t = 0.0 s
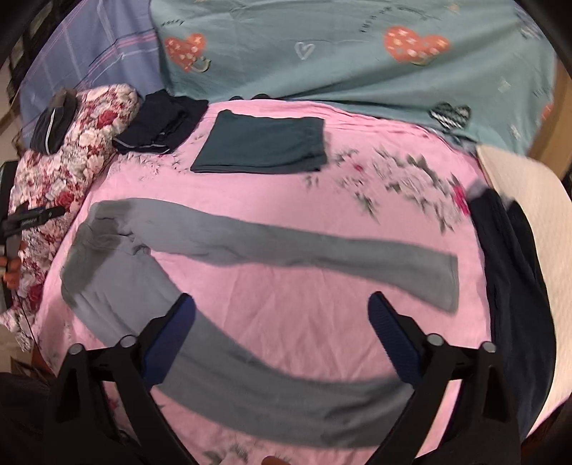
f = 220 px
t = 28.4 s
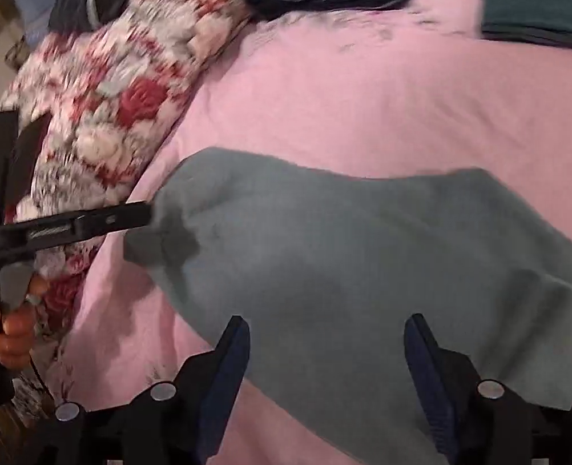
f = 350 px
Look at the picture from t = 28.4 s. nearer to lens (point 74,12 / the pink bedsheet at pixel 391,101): pink bedsheet at pixel 391,101
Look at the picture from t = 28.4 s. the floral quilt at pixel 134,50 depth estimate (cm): 36.8
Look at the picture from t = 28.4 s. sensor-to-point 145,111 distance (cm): 38.4
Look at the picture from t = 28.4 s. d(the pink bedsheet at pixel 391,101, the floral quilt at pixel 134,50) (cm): 31.8
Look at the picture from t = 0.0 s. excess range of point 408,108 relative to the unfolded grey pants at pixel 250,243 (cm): 11.6
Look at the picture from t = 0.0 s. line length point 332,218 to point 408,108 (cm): 39.8
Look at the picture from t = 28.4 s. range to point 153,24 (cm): 37.7
